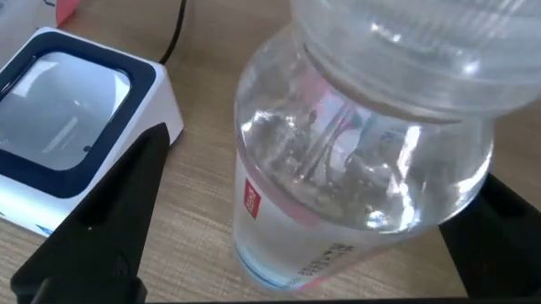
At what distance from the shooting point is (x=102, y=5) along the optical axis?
0.300 meters

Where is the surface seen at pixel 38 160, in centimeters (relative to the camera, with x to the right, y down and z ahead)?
(-12.2, 0.5, 15.2)

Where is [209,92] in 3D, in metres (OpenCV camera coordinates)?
(-0.053, -0.053, 0.260)

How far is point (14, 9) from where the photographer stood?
0.219m

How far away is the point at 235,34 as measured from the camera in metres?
0.301

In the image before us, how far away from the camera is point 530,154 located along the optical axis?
268 millimetres

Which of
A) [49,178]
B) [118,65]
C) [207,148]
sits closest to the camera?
[49,178]

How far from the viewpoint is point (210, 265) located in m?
0.192

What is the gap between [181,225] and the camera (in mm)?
201

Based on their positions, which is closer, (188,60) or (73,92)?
(73,92)

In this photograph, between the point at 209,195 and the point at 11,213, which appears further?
the point at 209,195

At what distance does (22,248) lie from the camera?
181 mm

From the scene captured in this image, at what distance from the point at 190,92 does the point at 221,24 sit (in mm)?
96

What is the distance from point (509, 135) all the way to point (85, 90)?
34.1cm

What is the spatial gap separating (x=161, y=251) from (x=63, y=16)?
231 mm

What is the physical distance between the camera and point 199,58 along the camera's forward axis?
0.278 meters

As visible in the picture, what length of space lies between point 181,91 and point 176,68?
0.028 metres

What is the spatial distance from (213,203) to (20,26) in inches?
8.20

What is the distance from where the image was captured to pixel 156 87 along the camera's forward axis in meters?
0.173

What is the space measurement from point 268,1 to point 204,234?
0.868 feet

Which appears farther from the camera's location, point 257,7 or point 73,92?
point 257,7

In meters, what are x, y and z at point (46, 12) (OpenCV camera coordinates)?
(-0.190, -0.119, 0.244)

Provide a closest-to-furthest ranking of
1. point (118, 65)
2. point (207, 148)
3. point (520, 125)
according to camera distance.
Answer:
point (118, 65), point (207, 148), point (520, 125)
